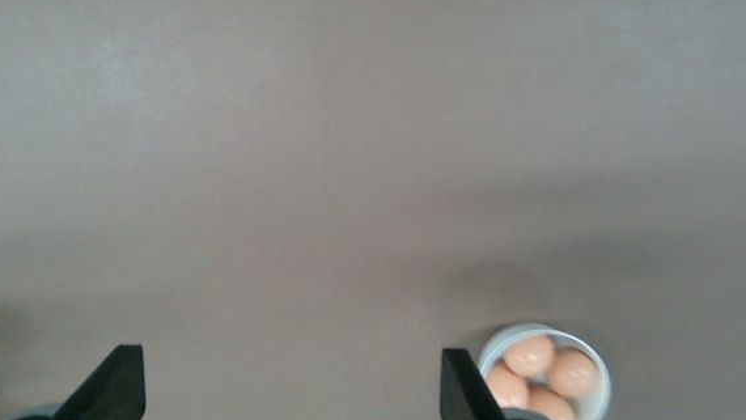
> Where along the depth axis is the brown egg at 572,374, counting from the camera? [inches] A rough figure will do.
about 18 in
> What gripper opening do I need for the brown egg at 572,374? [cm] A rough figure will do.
about 4 cm
